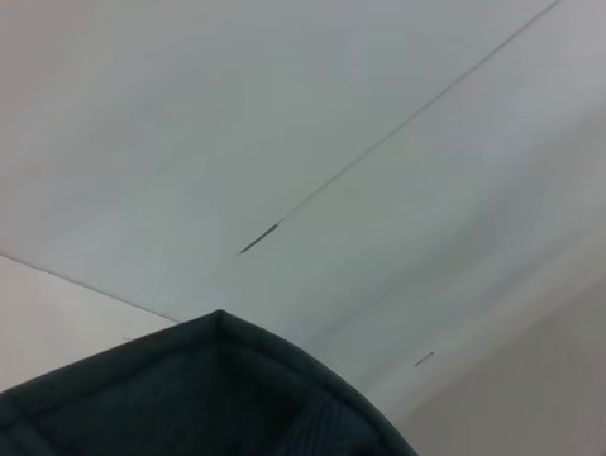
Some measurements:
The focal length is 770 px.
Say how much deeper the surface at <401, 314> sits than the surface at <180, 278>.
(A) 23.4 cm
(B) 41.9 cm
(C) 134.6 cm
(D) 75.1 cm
B
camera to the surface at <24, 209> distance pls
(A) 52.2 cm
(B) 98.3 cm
A
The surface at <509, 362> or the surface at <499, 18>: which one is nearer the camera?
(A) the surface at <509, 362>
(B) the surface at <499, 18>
B
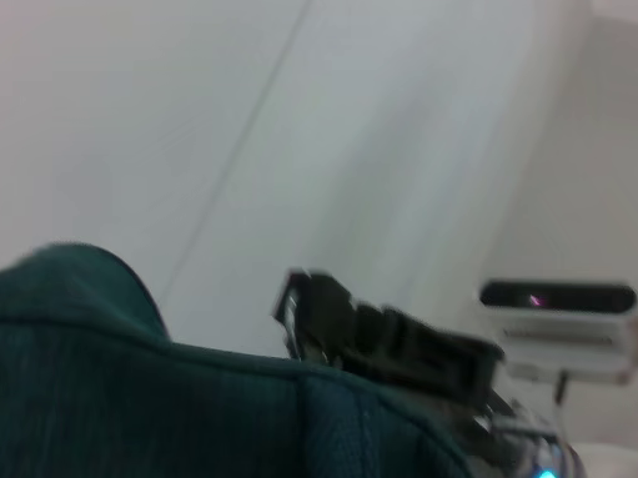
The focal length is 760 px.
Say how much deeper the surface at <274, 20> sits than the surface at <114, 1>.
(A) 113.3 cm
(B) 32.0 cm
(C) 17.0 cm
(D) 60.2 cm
C
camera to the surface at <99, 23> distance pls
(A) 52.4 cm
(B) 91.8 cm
A
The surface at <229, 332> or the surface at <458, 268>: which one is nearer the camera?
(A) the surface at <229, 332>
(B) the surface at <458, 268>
A
